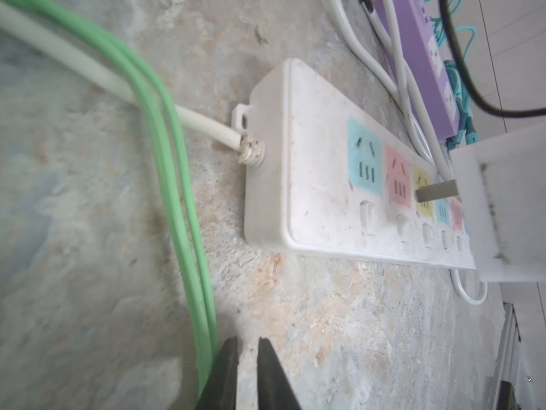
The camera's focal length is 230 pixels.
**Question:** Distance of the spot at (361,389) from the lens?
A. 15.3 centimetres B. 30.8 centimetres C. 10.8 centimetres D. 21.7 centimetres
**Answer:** A

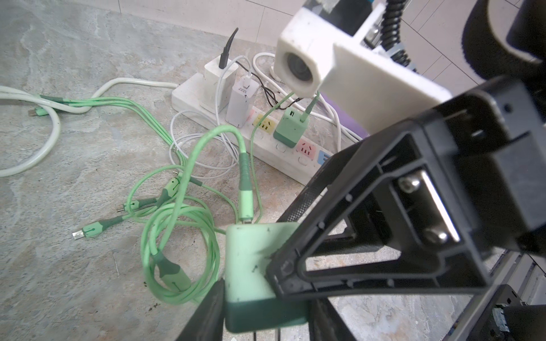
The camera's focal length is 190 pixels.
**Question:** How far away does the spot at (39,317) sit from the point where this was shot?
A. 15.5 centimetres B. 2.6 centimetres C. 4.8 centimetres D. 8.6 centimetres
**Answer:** A

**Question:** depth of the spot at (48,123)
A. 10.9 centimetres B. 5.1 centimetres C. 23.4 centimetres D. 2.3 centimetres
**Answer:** C

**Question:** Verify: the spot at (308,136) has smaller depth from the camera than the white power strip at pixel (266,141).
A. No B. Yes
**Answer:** A

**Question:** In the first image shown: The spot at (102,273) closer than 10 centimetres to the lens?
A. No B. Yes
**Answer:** B

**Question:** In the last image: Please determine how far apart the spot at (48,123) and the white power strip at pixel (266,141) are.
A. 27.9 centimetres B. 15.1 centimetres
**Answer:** A

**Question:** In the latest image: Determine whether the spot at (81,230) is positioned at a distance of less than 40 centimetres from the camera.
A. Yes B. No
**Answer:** A

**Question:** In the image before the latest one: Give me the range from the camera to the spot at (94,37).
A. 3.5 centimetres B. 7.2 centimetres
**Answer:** B

